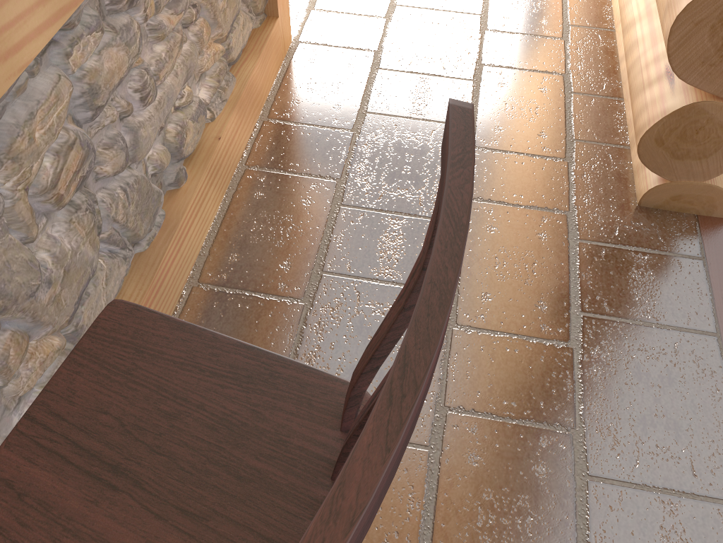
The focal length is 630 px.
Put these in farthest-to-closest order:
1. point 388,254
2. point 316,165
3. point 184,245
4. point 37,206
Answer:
point 316,165 → point 388,254 → point 184,245 → point 37,206

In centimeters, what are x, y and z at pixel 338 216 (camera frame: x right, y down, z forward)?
(-8, -19, 216)

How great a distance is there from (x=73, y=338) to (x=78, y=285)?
0.14 meters

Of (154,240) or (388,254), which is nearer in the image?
(154,240)

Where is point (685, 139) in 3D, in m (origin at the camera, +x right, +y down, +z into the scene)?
(1.02, -0.41, 1.97)

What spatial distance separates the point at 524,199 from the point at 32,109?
1591 millimetres

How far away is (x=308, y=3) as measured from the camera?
299 cm

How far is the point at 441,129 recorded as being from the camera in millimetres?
2453

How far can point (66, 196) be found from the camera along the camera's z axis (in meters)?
1.33

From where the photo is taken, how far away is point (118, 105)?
1.55 m

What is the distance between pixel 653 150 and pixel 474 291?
0.74 meters

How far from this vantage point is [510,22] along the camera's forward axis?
292 cm

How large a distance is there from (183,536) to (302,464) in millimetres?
154

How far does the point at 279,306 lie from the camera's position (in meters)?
1.93

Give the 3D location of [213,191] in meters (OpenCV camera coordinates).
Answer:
(-0.50, -0.27, 2.10)

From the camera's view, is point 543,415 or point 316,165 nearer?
point 543,415

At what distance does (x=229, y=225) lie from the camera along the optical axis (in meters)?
2.13

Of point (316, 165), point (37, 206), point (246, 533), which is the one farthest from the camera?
point (316, 165)

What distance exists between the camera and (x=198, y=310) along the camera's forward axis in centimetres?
191

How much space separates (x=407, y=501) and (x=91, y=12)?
136 centimetres

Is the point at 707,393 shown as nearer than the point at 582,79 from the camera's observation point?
Yes

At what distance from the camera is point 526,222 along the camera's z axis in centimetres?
216

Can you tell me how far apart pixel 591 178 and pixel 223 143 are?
1.33 m
